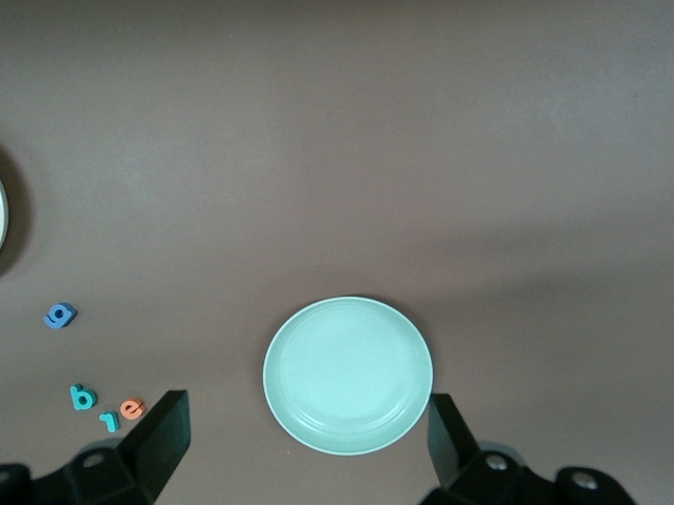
green plate position in the image:
(348, 372)
